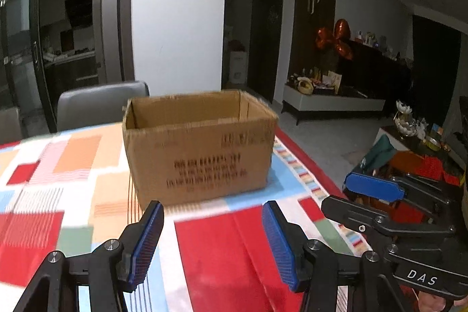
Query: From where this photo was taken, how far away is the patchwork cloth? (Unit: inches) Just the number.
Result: 9.1
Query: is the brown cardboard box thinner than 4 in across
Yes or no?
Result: No
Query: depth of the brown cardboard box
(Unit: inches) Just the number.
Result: 11.6
